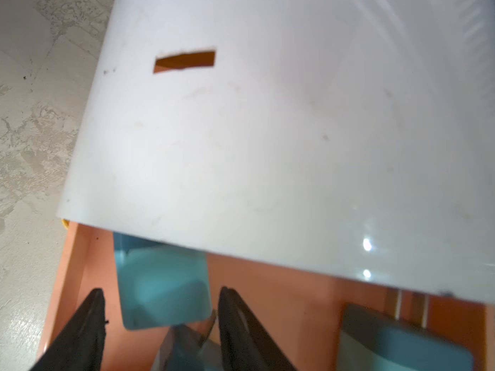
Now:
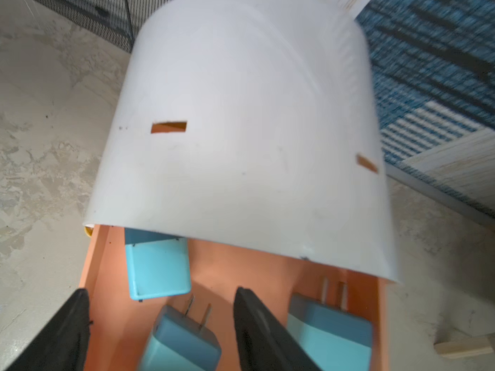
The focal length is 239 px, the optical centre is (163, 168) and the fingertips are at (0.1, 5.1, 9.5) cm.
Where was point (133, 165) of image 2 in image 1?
[127, 126]
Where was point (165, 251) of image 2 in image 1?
[174, 260]
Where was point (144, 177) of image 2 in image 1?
[143, 143]
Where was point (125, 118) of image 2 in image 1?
[112, 56]
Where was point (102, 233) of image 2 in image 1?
[82, 230]
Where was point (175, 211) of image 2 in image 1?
[201, 205]
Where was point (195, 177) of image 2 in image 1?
[232, 143]
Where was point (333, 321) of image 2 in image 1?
[416, 351]
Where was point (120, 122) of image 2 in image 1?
[106, 64]
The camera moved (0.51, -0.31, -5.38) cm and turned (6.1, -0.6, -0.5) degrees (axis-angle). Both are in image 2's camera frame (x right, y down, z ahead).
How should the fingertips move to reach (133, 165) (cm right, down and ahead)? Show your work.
Match in image 1: (127, 126)
Lens distortion: small, but non-square pixels can throw off triangulation
Depth ≈ 14.3 cm
Right of the camera = (x - centre x) × depth / focal length = (133 - 163) × 14.3 / 239 = -1.8 cm
Down from the camera = (y - centre y) × depth / focal length = (165 - 168) × 14.3 / 239 = -0.2 cm
From the fingertips = (right, down, depth) - fingertips = (-1.8, -0.2, 14.3) - (0.1, 5.1, 9.5) = (-1.9, -5.3, 4.8) cm
Is that point where the fingertips would close? no
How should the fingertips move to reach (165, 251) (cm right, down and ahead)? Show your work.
Match in image 1: (174, 260)
Lens distortion: small
Corrected for the turn = (174, 260) rotated by (-6.1, 0.6, 0.5) degrees = (176, 291)
Shift in y = 291 - 251 = 40 px
Pixels from centre = 291 - 168 = 123 px
Depth = (focal length × move down - pixels from centre × move ahead) / shift = (239 × (-0.31) - 123 × (-5.38)) / 40 = (-74.09 - (-661.74)) / 40 = 587.65 / 40 = 14.7 cm
Right of the camera ≈ 0.1 cm
Down from the camera ≈ 4.8 cm
From the fingertips = (right, down, depth) - fingertips = (0.1, 4.8, 14.7) - (0.1, 5.1, 9.5) = (0.0, -0.3, 5.2) cm
Is that point where the fingertips would close? no
